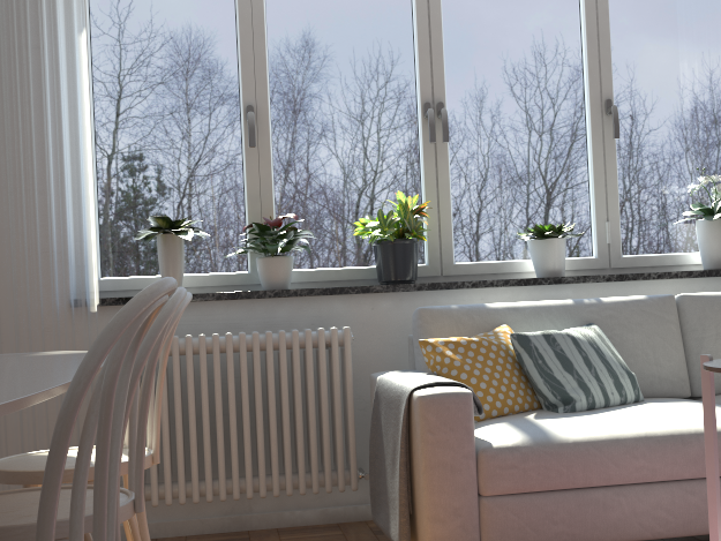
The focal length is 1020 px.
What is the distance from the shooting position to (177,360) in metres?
3.77

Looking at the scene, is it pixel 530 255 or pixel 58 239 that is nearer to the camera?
pixel 58 239

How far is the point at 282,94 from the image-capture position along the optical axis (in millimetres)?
4346

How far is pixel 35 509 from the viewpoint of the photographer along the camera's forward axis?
1.93 metres

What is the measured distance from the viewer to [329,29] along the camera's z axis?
439 centimetres

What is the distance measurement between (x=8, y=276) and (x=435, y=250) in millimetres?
1724

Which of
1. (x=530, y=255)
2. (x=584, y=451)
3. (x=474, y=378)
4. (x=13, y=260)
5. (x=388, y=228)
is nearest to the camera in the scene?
(x=584, y=451)

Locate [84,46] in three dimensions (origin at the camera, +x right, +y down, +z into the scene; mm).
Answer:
(-1048, -850, 3922)

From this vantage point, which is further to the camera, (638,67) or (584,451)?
(638,67)

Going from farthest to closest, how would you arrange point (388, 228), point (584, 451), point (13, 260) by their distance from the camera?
point (388, 228), point (13, 260), point (584, 451)

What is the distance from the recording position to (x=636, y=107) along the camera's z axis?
180 inches

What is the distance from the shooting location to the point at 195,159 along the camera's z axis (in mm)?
4284

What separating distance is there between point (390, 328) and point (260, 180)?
2.72ft

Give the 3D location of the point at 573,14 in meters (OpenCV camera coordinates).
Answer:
(0.95, -1.14, 4.55)

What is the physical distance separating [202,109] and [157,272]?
709 millimetres

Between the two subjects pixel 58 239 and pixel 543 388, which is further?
pixel 58 239

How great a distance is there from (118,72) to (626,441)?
2539 mm

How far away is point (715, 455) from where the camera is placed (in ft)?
8.77

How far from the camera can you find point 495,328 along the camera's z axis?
12.5ft

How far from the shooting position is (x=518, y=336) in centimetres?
355

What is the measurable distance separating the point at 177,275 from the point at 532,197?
1586 millimetres

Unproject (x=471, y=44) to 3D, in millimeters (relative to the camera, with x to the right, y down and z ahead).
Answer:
(484, -987, 4476)

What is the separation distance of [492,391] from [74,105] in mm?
1902
